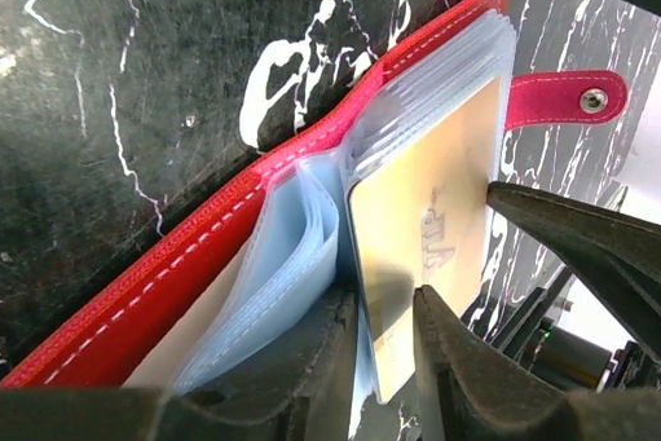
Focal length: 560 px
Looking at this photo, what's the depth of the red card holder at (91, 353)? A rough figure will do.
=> The distance from the camera to the red card holder is 8 cm.
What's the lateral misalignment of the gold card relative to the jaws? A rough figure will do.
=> The sideways correction needed to align the end effector with the gold card is 1 cm to the right.
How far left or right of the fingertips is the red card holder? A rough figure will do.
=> Centering the tool tip on the red card holder calls for a sideways translation of 4 cm to the left.
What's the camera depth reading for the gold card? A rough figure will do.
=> The estimated depth of the gold card from the camera is 13 cm.
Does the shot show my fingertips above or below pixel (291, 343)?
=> The fingertips appear above pixel (291, 343) in the shot.
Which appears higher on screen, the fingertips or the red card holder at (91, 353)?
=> In the picture, the fingertips appear higher than the red card holder at (91, 353).
